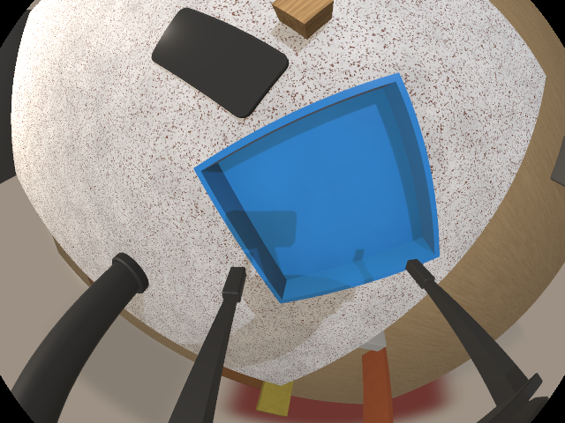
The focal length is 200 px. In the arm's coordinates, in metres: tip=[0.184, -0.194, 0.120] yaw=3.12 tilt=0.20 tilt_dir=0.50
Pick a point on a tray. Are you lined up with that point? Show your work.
Tray: at (330, 192)
Spot straight below the gripper: (329, 207)
Offset right in the image ≈ 0.000 m
Offset up in the image ≈ 0.015 m
Image right, in the arm's axes = (cos(yaw), sin(yaw)) = (cos(3.12), sin(3.12)) = (-1.000, 0.022)
Image up, in the arm's axes = (-sin(yaw), cos(yaw)) = (-0.022, -1.000)
Move = offset right · image right + offset up · image up = 0.000 · (-1.000, 0.022) + 0.015 · (-0.022, -1.000) = (0.000, -0.015) m
Target = tip + move = (0.184, -0.194) + (0.000, -0.015) = (0.184, -0.209) m
Length of the move = √(0.000² + (-0.015)²) = 0.015 m
Lined up (within 0.02 m)? 0.015 < 0.02, so yes
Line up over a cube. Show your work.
Cube: at (304, 14)
Spot straight below the gripper: (329, 207)
Offset right in the image ≈ -0.024 m
Offset up in the image ≈ 0.162 m
Image right, in the arm's axes = (cos(yaw), sin(yaw)) = (cos(3.12), sin(3.12)) = (-1.000, 0.022)
Image up, in the arm's axes = (-sin(yaw), cos(yaw)) = (-0.022, -1.000)
Move = offset right · image right + offset up · image up = -0.024 · (-1.000, 0.022) + 0.162 · (-0.022, -1.000) = (0.020, -0.163) m
Target = tip + move = (0.184, -0.194) + (0.020, -0.163) = (0.204, -0.357) m
Length of the move = √(0.020² + (-0.163)²) = 0.164 m
Already lined up (within 0.02 m)? 0.164 ≥ 0.02, so no
